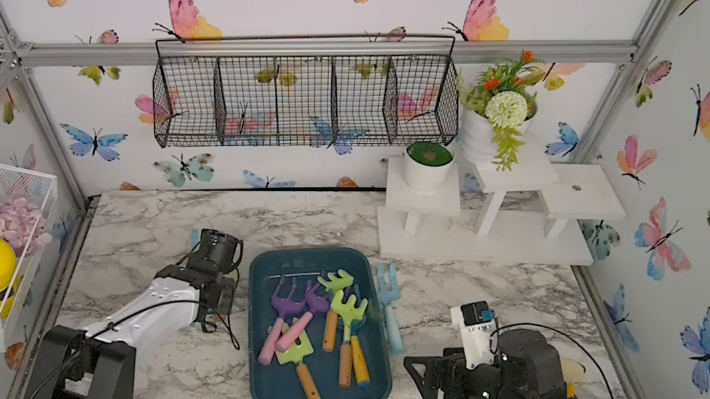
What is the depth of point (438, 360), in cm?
70.3
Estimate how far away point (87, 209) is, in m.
1.247
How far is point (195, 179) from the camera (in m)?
1.259
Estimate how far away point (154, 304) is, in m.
0.594
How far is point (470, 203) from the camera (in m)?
1.236
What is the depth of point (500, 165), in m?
0.866
